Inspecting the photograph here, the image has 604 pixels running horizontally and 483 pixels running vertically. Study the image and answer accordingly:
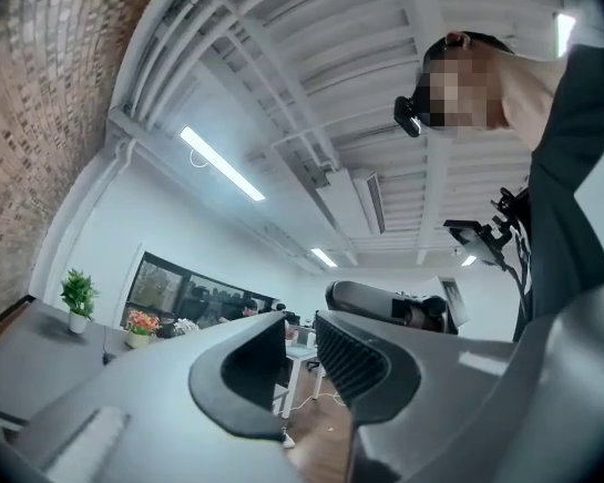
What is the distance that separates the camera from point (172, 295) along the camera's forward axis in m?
2.65

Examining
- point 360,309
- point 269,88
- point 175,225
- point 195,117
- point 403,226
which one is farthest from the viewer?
point 403,226

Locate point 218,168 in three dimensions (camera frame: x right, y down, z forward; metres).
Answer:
(-1.000, -0.871, 1.782)

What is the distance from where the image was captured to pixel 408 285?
419.1 cm

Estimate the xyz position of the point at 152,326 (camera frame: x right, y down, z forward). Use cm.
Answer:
(-86.1, 50.4, 71.7)

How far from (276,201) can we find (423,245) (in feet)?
11.36

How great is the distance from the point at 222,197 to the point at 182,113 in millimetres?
1480

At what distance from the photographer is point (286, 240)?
174.22 inches

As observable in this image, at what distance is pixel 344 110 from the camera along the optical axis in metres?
1.52

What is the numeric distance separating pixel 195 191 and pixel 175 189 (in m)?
0.68

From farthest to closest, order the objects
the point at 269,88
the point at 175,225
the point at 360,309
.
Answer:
the point at 175,225 > the point at 269,88 > the point at 360,309

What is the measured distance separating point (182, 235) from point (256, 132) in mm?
2383

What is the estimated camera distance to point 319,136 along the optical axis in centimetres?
156.4

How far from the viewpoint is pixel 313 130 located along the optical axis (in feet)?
4.82

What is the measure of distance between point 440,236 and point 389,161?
8.429 feet

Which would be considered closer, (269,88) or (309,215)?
(269,88)

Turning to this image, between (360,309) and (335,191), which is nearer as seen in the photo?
(360,309)

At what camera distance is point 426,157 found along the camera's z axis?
1.79m

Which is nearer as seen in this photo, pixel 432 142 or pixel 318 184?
pixel 432 142

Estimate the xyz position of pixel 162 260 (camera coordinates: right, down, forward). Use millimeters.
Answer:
(-2527, 377, 2502)

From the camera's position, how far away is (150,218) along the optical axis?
7.355ft

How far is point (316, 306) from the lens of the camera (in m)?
5.24

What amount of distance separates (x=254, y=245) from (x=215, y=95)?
355.9 cm
